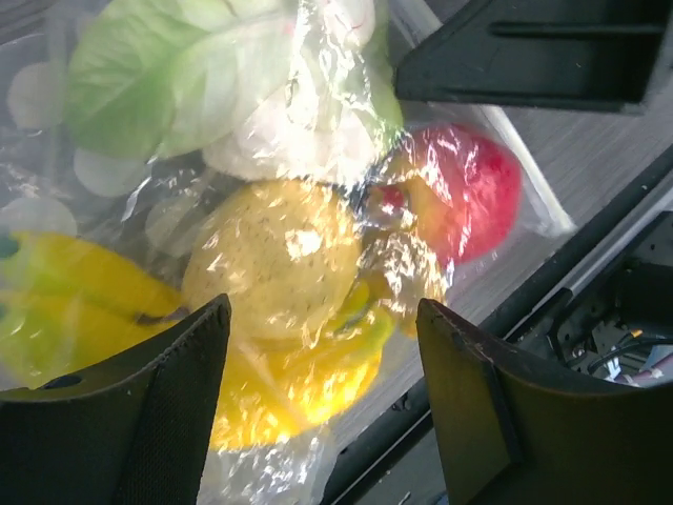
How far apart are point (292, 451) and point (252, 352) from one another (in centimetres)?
11.1

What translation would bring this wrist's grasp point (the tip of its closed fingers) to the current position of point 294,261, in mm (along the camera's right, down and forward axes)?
(-14, -16, 15)

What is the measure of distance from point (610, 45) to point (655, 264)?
0.313 metres

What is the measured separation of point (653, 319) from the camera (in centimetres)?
34.3

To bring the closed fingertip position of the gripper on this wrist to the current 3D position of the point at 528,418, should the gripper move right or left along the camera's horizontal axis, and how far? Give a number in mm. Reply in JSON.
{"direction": "right", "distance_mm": 36}

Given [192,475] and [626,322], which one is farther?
[626,322]

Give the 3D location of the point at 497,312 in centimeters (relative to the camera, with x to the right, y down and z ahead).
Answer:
(12.9, 4.7, 33.2)

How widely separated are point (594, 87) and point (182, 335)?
0.485 feet

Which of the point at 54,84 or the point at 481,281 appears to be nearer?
the point at 54,84

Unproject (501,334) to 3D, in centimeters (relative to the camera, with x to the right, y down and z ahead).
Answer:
(13.5, 6.5, 34.0)

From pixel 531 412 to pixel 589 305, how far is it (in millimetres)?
346

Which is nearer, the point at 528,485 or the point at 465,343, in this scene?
the point at 528,485

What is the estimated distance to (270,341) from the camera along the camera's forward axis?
17.0 cm

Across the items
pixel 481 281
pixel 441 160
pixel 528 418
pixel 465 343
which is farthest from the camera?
pixel 481 281

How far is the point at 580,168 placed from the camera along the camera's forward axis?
0.344m

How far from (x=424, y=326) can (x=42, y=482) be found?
11.6cm

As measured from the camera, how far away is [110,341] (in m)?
0.164

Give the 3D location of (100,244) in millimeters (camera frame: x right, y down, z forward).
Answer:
(-111, -5, 192)

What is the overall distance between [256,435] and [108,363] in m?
0.103

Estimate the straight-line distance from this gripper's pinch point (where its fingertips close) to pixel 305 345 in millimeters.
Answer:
38

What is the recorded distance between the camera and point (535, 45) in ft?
0.436

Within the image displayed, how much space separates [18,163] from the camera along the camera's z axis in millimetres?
176

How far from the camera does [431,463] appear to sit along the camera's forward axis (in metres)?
0.310

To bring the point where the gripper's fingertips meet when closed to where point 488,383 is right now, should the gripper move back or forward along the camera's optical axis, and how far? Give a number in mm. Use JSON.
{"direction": "back", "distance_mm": 63}

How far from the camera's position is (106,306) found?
0.165 metres

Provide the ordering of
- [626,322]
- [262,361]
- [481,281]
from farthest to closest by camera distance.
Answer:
1. [626,322]
2. [481,281]
3. [262,361]

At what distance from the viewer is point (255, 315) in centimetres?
16.3
